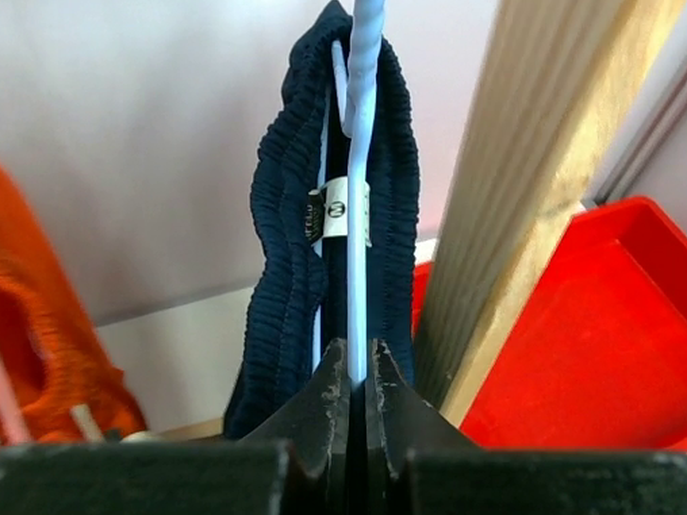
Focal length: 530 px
The spot at column 652, row 260 and the spot at column 682, row 39 differ in depth, and the closer of them is the spot at column 682, row 39.
Between the spot at column 300, row 427 and the spot at column 394, row 30, the more distant from the lens is the spot at column 394, row 30.
The estimated distance from the spot at column 300, row 427 to the spot at column 682, row 39 is 69.1 cm.
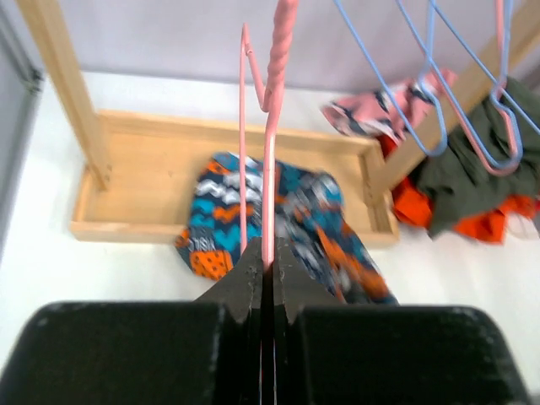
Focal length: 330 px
The spot at column 337, row 82 and the spot at column 65, row 181 differ in depth, and the closer of them is the spot at column 65, row 181.
Between the spot at column 480, row 162 and the spot at column 173, row 101, the more distant from the lens is the spot at column 173, row 101.
The estimated distance from the spot at column 374, row 29 to the spot at column 337, row 82 is 15.3 cm.
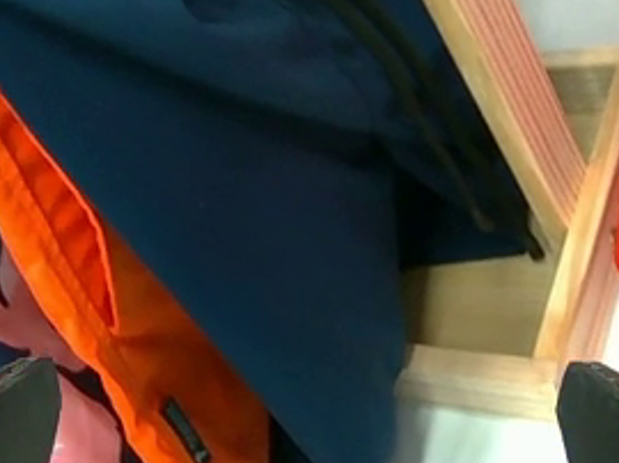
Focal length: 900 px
Between the spot at column 120, row 195 and the spot at column 35, row 411, the more distant from the lens is the spot at column 120, row 195.
The estimated distance from the spot at column 35, row 411 to the spot at column 237, row 159 is 22.8 cm.
